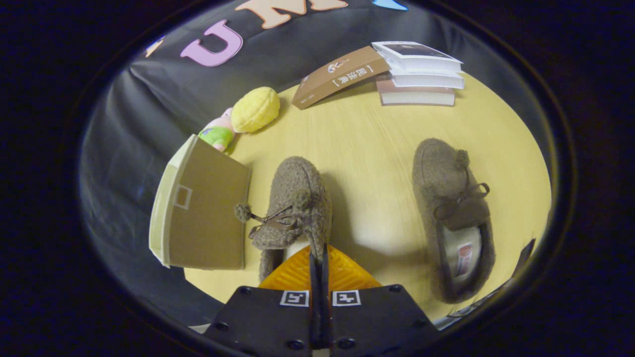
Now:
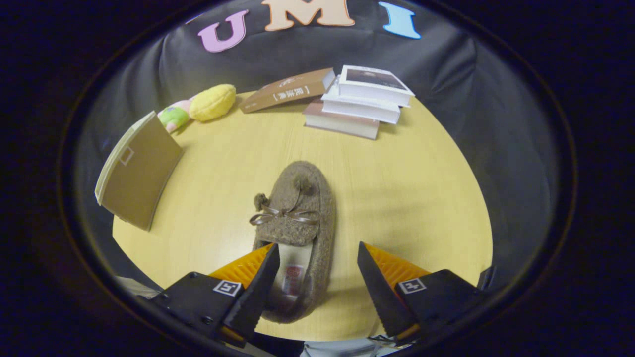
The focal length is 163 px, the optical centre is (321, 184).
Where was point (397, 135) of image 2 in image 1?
[465, 99]
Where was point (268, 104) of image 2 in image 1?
[328, 92]
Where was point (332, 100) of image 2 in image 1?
[402, 75]
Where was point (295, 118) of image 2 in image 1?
[366, 100]
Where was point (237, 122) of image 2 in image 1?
[299, 120]
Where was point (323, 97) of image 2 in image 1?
[391, 73]
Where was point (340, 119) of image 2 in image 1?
[419, 92]
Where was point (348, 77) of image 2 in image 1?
[397, 51]
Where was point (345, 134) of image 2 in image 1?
[428, 106]
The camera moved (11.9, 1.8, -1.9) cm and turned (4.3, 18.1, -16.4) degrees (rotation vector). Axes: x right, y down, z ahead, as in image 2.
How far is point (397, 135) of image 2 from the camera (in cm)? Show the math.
Match in image 1: (465, 99)
Lens distortion: too large to triangulate
Depth by eye ≈ 33.1 cm
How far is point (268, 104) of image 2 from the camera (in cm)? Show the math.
Match in image 1: (328, 92)
Lens distortion: too large to triangulate
Depth by eye ≈ 36.1 cm
